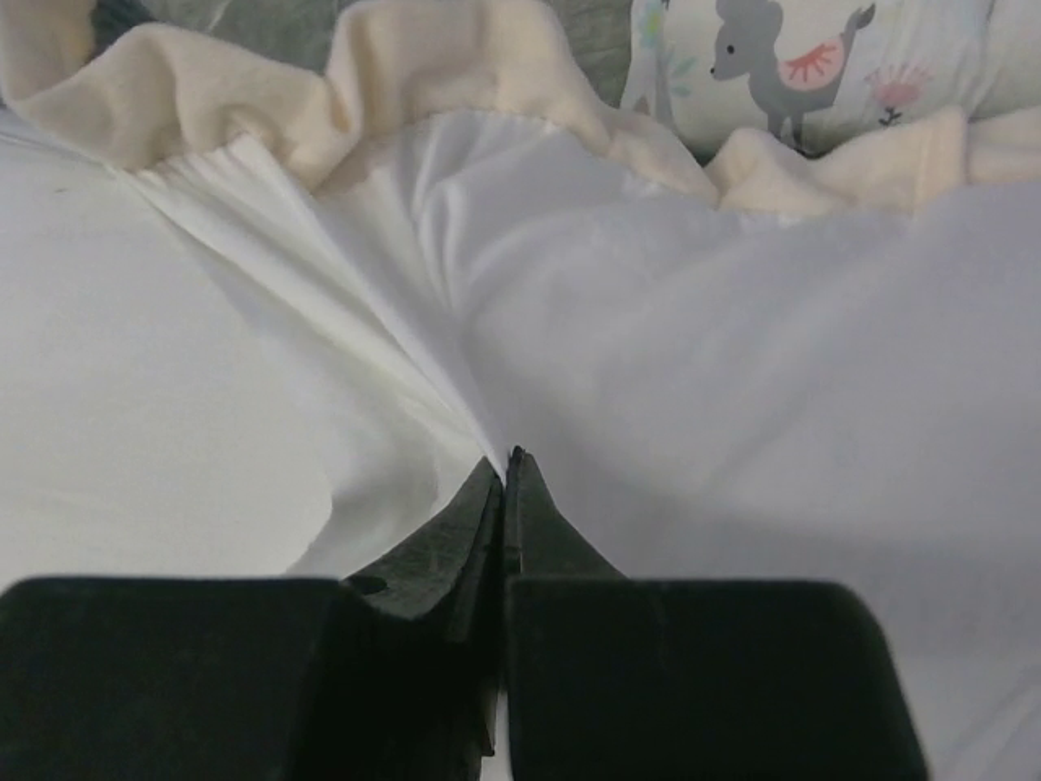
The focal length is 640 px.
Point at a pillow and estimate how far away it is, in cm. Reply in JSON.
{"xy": [810, 72], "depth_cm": 28.3}
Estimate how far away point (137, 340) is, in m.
0.23
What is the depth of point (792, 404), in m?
0.20
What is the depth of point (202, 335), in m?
0.22
